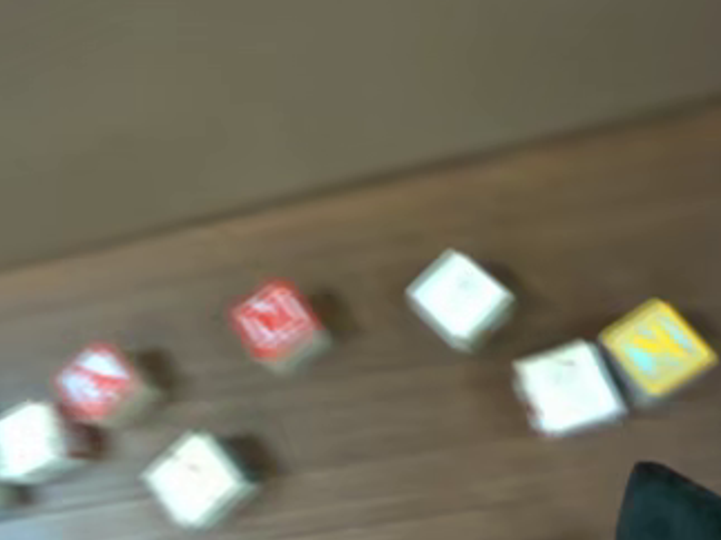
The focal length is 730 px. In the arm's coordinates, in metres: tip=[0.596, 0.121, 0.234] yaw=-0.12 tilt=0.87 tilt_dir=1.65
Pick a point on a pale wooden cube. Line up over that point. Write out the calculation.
Pale wooden cube: at (199, 485)
Going straight down, the gripper lands at: (400, 535)
Error right in the picture: about -0.084 m
Error up in the picture: about 0.019 m
Picture right, in the arm's axes = (cos(yaw), sin(yaw)) = (cos(-0.12), sin(-0.12)) = (0.993, -0.120)
Picture up, in the arm's axes = (-sin(yaw), cos(yaw)) = (0.120, 0.993)
Move = error right * picture right + error up * picture up = -0.084 * (0.993, -0.120) + 0.019 * (0.120, 0.993) = (-0.081, 0.029) m
Goal = tip + move = (0.596, 0.121) + (-0.081, 0.029) = (0.515, 0.150) m
Length of the move = sqrt((-0.081)^2 + 0.029^2) = 0.086 m
Lined up before moving (within 0.02 m)? 0.086 >= 0.02, so no
